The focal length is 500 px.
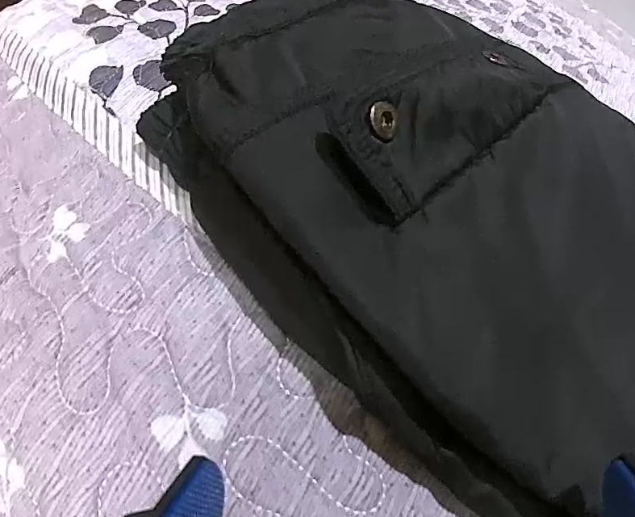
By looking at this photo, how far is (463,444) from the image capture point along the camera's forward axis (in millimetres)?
125

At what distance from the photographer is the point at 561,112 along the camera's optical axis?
195 mm

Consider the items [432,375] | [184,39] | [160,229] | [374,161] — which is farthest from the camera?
[184,39]

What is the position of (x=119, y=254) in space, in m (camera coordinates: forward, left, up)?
(0.173, 0.073, 0.004)

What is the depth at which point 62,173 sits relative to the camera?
18.9 centimetres

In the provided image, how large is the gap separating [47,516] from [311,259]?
0.358ft

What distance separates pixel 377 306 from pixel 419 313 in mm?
12

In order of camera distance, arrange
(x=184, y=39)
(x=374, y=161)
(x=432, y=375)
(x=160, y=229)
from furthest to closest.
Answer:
1. (x=184, y=39)
2. (x=160, y=229)
3. (x=374, y=161)
4. (x=432, y=375)

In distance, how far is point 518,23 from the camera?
0.392m

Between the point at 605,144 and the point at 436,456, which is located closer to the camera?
the point at 436,456

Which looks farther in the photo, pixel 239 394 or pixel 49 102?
pixel 49 102

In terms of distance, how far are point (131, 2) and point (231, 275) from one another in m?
0.215

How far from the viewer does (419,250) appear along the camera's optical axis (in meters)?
0.143

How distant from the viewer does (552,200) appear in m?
0.165

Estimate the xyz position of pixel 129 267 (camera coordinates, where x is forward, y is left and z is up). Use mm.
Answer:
(170, 68, -1)

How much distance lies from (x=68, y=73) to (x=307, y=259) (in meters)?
0.182

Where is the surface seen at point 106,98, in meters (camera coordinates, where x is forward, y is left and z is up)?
(0.213, 0.102, 0.078)

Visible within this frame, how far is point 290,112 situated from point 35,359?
0.116m

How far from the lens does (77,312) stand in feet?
0.510

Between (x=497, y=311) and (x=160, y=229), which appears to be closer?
(x=497, y=311)

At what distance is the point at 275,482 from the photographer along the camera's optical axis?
0.135 m

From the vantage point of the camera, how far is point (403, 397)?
131 millimetres

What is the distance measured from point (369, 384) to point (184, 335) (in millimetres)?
63
